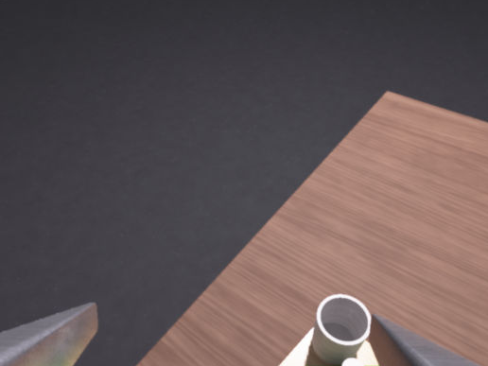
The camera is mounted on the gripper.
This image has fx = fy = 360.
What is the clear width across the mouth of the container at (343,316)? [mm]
61 mm
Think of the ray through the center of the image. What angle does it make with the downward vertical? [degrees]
46°
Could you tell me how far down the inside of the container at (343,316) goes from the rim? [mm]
73 mm
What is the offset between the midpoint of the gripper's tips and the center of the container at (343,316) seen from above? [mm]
190 mm
